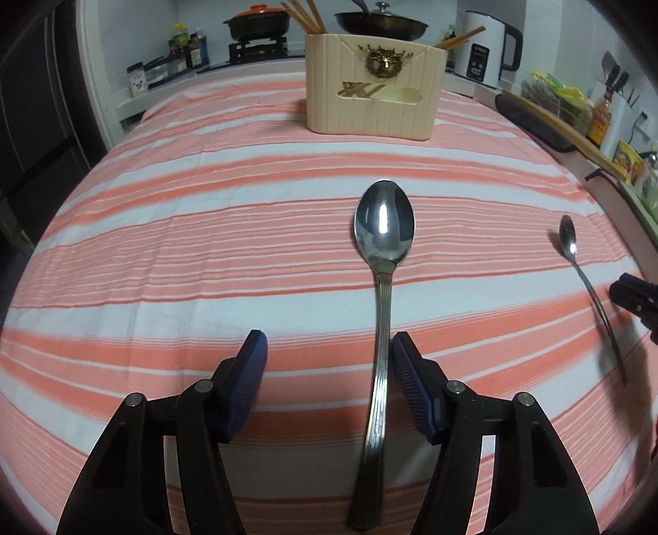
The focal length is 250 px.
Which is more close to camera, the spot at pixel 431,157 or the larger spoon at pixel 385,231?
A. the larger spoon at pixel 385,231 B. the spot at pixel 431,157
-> A
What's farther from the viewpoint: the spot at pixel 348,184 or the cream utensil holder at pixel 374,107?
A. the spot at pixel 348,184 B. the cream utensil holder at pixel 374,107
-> B
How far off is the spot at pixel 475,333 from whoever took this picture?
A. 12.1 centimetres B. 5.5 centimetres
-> A
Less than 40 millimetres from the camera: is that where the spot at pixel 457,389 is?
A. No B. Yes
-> A
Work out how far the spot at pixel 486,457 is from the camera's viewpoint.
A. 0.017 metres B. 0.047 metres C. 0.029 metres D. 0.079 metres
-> D
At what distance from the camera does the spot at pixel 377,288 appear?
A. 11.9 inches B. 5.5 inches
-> B
